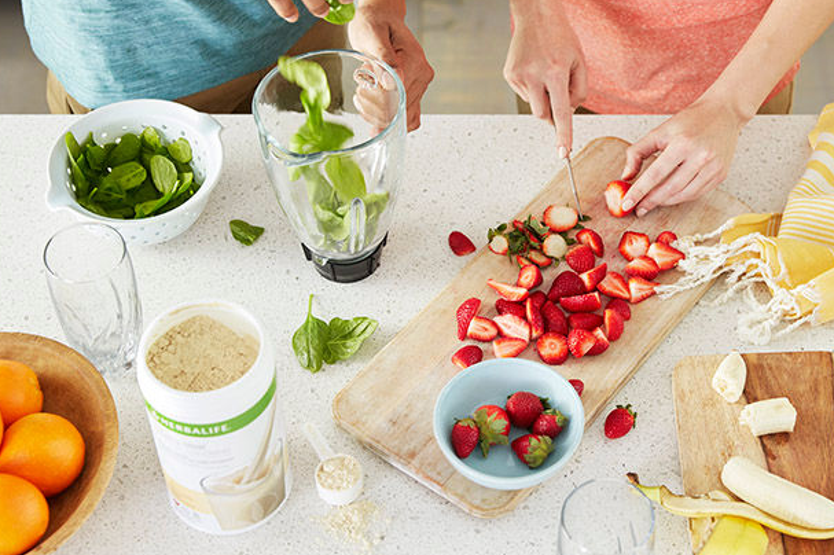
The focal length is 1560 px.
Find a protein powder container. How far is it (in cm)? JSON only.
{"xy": [213, 416], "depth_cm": 116.8}
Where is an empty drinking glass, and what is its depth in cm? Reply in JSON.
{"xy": [95, 293], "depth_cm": 133.0}
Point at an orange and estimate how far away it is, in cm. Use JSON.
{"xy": [43, 452], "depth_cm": 124.6}
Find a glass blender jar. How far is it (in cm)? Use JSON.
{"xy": [334, 155], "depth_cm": 135.1}
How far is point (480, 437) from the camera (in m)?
1.32
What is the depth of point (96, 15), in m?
1.65
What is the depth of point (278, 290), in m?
1.49
